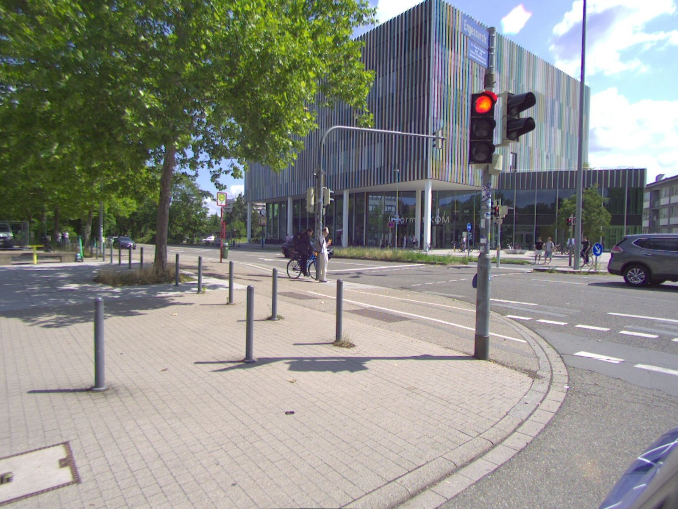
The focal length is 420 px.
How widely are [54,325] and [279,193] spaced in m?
67.0

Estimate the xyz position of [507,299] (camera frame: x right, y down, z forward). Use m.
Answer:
(4.33, 1.10, 11.16)

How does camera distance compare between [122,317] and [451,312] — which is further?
[451,312]

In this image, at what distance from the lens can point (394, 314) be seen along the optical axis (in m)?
8.07

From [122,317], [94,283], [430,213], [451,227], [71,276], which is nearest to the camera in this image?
[122,317]

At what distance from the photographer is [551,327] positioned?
761 cm

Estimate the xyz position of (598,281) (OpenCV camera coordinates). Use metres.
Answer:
(9.01, 0.90, 15.24)

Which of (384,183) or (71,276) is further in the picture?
(384,183)

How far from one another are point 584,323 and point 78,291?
10.7 meters

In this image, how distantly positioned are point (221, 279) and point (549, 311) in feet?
27.6

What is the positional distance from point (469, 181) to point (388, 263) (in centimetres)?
3347

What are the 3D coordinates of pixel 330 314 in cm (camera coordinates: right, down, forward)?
(-16, 102, 746)

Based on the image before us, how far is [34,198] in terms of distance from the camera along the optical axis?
3421 cm

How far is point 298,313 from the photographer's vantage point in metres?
7.46

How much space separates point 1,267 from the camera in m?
14.8

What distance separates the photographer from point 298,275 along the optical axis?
14962mm

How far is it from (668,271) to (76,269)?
1943cm

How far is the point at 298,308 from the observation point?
7.87 metres

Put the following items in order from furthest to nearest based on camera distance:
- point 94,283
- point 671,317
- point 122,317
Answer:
point 94,283, point 671,317, point 122,317

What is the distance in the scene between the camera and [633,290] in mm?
12657

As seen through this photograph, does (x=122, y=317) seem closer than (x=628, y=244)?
Yes

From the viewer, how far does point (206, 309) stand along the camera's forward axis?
24.9 ft

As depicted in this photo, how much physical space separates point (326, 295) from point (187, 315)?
3896 millimetres
